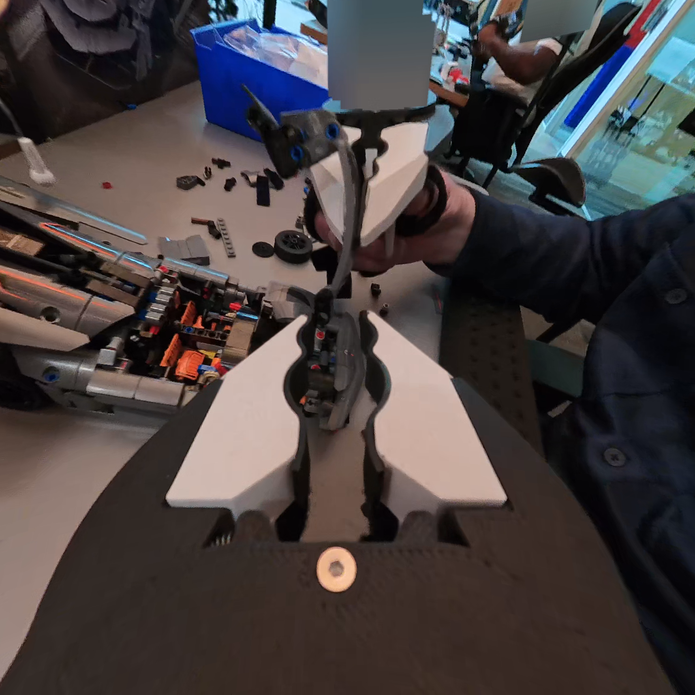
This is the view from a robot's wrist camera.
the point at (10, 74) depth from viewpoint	31cm
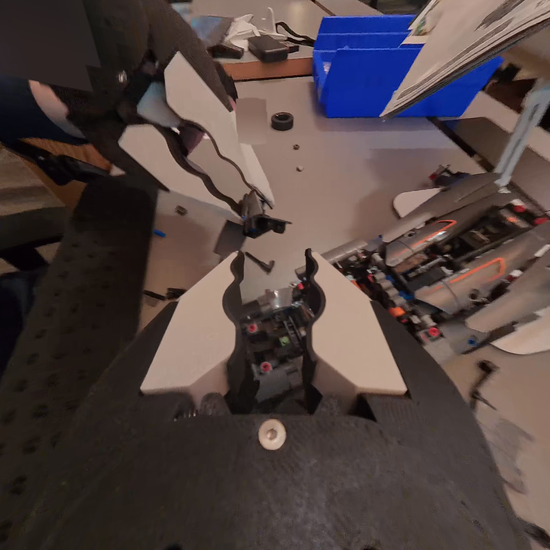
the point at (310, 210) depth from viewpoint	32cm
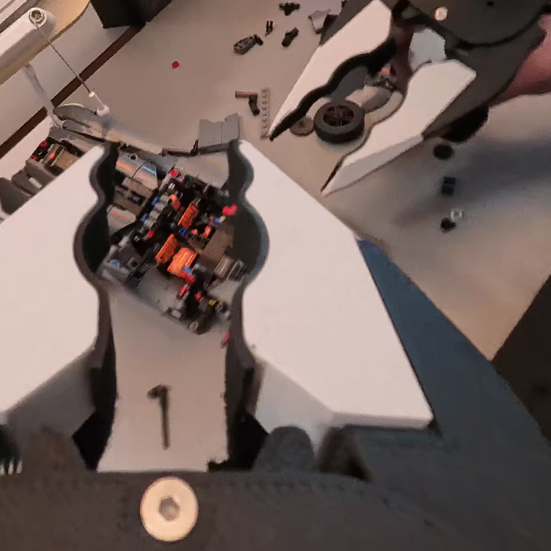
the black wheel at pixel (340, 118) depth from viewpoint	41cm
